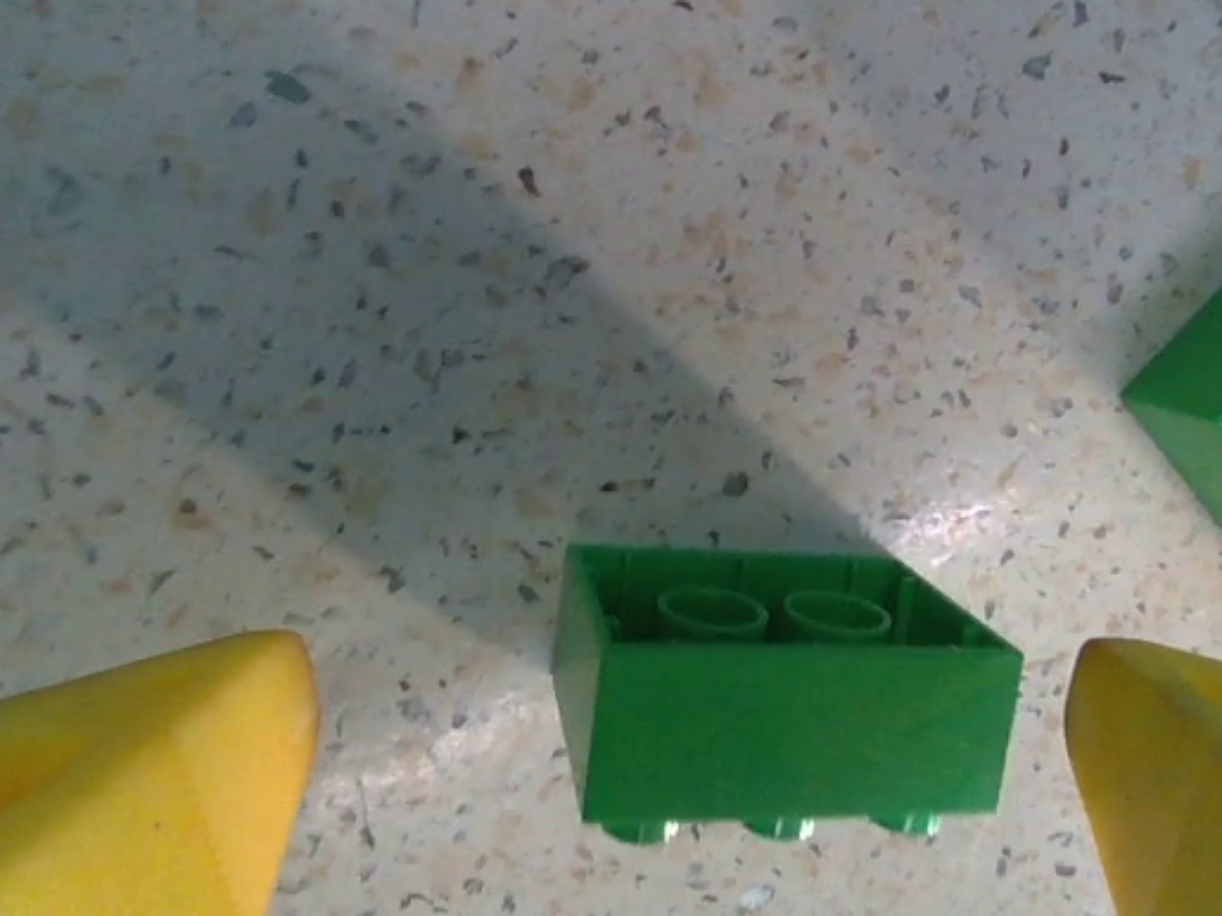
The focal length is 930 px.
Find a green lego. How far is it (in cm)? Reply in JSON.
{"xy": [767, 691], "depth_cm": 9.5}
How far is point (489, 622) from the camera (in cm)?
12.0
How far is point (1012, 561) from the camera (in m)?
0.137
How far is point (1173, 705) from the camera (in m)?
0.074
